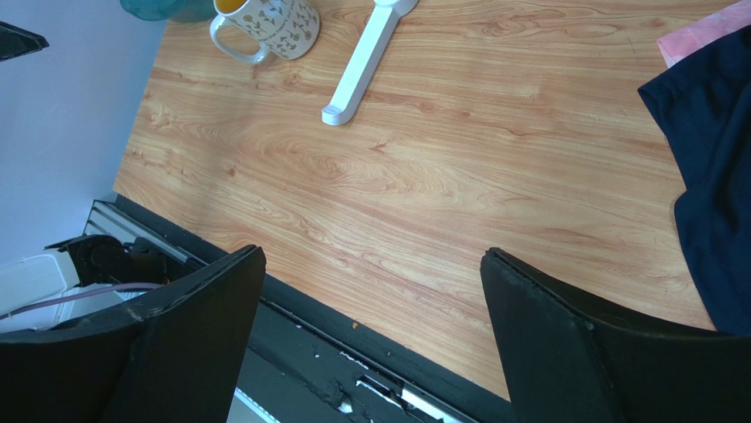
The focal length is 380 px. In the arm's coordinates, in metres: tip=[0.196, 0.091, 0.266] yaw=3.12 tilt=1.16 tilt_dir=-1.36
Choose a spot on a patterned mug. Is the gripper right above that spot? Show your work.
Patterned mug: at (280, 22)
Spot straight below the gripper: (497, 276)
Error right in the picture ≈ -0.234 m
Error up in the picture ≈ 0.328 m
Picture right, in the arm's axes = (cos(yaw), sin(yaw)) = (cos(3.12), sin(3.12)) = (-1.000, 0.022)
Picture up, in the arm's axes = (-sin(yaw), cos(yaw)) = (-0.022, -1.000)
Move = error right * picture right + error up * picture up = -0.234 * (-1.000, 0.022) + 0.328 * (-0.022, -1.000) = (0.227, -0.333) m
Goal = tip + move = (0.196, 0.091) + (0.227, -0.333) = (0.423, -0.242) m
Length of the move = sqrt(0.227^2 + (-0.333)^2) = 0.403 m
Lined up (within 0.02 m)? 0.403 >= 0.02, so no
